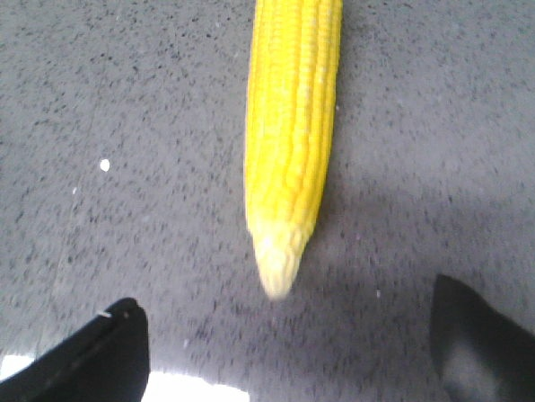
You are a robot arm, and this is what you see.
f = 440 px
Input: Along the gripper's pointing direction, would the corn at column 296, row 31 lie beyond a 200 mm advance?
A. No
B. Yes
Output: A
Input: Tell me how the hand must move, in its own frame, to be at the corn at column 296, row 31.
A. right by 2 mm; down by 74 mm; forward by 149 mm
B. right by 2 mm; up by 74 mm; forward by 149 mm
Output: B
